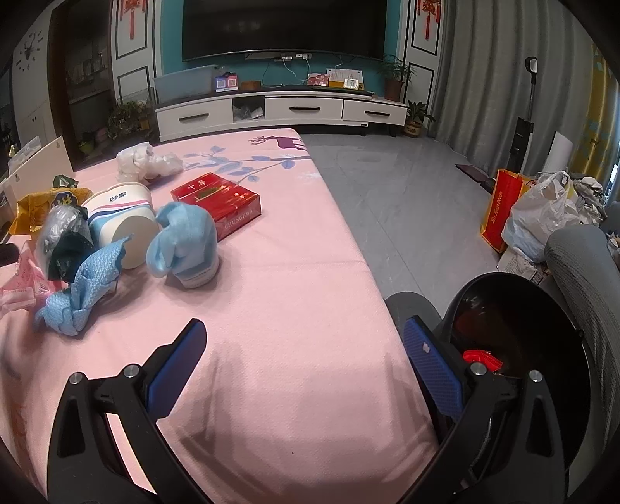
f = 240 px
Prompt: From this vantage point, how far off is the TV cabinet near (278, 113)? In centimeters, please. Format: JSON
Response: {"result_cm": 153.3}

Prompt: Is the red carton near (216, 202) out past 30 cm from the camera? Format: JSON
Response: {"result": false}

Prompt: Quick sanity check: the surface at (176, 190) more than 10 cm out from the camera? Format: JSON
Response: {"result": true}

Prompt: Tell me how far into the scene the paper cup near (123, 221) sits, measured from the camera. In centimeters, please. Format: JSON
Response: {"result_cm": 13.9}

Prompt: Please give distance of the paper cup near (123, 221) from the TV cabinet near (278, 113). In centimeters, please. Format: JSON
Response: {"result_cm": 171.5}

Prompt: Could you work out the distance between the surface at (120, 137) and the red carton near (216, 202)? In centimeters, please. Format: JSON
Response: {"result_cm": 199.4}

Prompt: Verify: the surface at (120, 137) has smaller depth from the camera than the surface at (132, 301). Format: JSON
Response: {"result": false}

